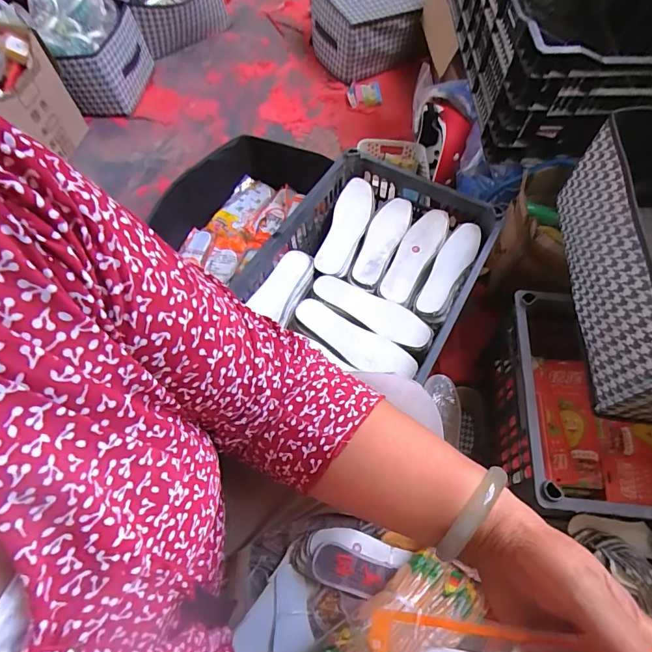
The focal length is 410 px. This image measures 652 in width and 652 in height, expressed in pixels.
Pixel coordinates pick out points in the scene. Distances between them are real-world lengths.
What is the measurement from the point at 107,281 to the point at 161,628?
0.651ft

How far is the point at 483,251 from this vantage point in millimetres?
697

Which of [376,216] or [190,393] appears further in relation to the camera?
[376,216]

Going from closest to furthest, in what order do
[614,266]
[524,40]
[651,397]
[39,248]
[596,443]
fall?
[39,248], [651,397], [614,266], [524,40], [596,443]

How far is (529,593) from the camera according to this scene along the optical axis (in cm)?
22.6

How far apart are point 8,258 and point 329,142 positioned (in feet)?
4.241

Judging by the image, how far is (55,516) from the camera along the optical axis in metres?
0.187

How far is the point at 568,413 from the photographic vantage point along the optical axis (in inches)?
29.77

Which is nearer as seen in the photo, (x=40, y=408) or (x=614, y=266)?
(x=40, y=408)

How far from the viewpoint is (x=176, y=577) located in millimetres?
245

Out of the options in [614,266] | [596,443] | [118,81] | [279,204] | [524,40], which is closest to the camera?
[614,266]

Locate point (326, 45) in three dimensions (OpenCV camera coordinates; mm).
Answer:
(10, -1016, 1524)

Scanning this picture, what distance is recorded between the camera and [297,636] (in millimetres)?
655

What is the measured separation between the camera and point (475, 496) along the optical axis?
26.1 cm

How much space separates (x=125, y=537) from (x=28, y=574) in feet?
0.125

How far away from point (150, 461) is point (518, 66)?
762 millimetres

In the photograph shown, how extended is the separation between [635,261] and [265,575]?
29.18 inches

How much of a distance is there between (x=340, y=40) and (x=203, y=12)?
0.700 meters

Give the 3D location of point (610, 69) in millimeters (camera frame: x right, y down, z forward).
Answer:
(457, -409, 629)

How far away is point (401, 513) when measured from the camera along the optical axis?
280 millimetres

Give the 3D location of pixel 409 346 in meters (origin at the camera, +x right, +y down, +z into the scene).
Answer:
(0.144, 0.035, 0.683)

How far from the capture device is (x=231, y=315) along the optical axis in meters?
0.280

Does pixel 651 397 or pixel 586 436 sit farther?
pixel 586 436
